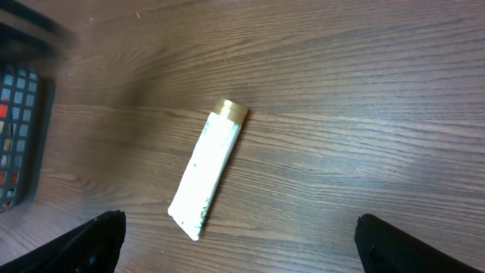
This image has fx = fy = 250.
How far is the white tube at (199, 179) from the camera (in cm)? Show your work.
Physical span ≈ 21.3 cm
Endpoints: (181, 228), (230, 101)
Span in the image = sqrt((230 - 181)^2 + (228 - 101)^2) = 136 px
Depth = focal length * physical span / span in the image = 250 * 21.3 / 136 = 39.2 cm
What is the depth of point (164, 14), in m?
0.50
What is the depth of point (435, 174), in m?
0.27
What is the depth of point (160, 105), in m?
0.46
